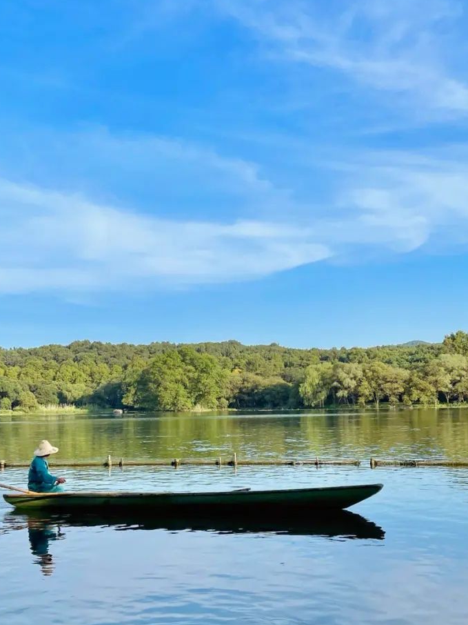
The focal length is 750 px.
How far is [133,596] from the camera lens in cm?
1222

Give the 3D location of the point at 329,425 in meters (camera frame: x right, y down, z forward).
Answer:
(9.07, 10.84, 70.14)

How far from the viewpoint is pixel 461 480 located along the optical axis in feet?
89.9

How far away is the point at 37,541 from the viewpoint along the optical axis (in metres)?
17.9

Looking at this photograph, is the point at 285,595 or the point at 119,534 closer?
the point at 285,595

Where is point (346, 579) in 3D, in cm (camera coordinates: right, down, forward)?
(207, 492, 1340)

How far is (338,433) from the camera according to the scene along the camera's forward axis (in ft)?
190

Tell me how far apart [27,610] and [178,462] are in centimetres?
2179

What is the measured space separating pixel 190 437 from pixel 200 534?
39.9 metres

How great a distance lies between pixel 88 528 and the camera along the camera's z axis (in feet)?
64.4

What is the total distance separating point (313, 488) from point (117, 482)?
11.1 m

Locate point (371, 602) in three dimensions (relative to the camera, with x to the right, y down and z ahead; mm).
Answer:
(2239, 4711, 11775)

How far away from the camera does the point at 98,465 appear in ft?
110

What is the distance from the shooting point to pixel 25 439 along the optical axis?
59.7 meters

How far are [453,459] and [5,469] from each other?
68.2 ft

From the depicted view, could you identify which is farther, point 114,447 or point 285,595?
point 114,447

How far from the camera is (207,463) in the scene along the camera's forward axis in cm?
3433

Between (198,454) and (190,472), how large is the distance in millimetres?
10175

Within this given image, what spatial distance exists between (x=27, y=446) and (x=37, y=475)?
3056 cm

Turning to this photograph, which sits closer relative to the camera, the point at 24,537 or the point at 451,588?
the point at 451,588

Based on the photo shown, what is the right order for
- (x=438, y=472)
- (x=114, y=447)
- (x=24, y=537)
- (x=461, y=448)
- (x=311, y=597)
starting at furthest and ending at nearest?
(x=114, y=447) > (x=461, y=448) > (x=438, y=472) > (x=24, y=537) > (x=311, y=597)

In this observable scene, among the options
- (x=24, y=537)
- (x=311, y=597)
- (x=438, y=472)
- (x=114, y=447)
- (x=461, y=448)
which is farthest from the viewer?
(x=114, y=447)

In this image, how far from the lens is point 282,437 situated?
55586 mm
